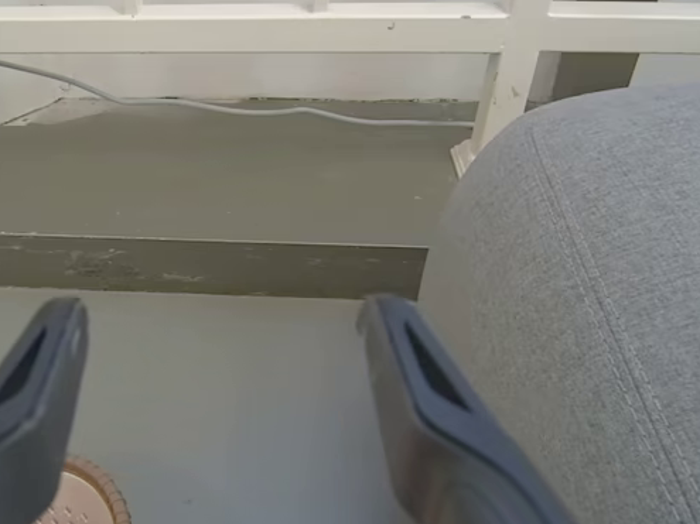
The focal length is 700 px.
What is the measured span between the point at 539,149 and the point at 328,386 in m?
0.34

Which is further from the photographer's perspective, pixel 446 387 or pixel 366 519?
pixel 366 519

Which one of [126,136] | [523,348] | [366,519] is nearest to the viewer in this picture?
[523,348]

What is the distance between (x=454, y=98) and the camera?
3.324 ft

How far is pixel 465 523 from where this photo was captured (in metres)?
0.08

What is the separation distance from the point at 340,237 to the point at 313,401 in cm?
17.8

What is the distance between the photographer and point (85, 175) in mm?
808

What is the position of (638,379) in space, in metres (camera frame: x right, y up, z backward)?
(0.099, -0.041, -0.271)

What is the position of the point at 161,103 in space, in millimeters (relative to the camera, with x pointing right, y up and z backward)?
(-267, 229, -971)

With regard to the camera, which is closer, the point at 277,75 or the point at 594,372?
the point at 594,372

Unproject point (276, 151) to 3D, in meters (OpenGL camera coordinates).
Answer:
(-0.092, 0.139, -0.877)

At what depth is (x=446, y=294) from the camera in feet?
1.40

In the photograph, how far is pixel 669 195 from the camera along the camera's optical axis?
0.34 meters

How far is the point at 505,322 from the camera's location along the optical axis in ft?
1.13

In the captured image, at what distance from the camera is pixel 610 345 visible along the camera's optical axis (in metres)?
0.29

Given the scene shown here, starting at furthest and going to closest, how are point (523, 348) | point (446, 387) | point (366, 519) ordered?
point (366, 519) > point (523, 348) > point (446, 387)

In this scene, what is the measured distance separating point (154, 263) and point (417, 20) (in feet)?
1.21

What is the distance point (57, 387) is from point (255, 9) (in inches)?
27.81

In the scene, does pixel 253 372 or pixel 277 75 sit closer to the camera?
pixel 253 372

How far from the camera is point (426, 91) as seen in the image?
39.69 inches

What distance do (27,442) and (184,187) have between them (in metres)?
0.75

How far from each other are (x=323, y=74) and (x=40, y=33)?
40.8 centimetres

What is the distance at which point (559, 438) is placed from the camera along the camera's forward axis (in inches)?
11.07
